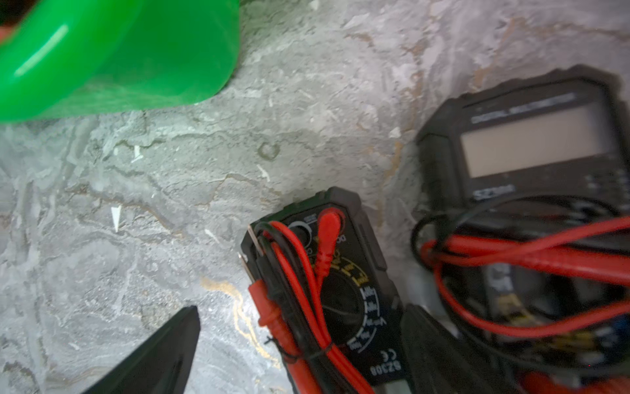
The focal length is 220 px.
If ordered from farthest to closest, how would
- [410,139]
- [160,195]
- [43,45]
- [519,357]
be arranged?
1. [160,195]
2. [410,139]
3. [519,357]
4. [43,45]

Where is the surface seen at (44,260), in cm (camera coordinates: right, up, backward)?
(-22.4, -5.4, -19.1)

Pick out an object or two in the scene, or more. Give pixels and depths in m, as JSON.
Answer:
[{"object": "small black multimeter", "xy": [344, 318], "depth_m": 0.098}]

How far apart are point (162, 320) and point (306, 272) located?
0.137 meters

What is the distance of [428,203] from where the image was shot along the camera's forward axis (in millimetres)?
120

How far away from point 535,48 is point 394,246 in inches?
4.49

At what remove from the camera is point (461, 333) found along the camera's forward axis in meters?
0.093

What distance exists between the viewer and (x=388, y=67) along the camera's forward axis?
0.124 m

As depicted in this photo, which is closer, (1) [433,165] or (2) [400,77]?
(1) [433,165]

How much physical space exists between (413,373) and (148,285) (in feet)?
0.584

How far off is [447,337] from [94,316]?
0.808 feet

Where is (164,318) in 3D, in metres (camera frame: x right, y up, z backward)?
(-0.102, -0.086, -0.162)

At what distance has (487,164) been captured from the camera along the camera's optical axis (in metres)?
0.086

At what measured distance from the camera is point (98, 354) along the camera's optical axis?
0.178 m

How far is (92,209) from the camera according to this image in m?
0.177

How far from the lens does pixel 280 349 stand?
0.308ft

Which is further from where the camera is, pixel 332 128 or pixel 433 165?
pixel 332 128

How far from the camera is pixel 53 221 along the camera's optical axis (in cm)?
18.7
